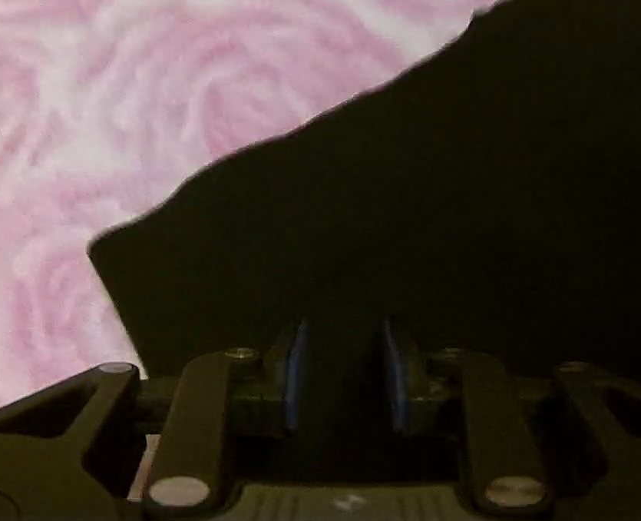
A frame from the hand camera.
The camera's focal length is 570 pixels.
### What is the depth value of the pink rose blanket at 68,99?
8.1 inches.

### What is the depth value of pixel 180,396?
3.6 inches.

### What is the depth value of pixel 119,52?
8.4 inches.

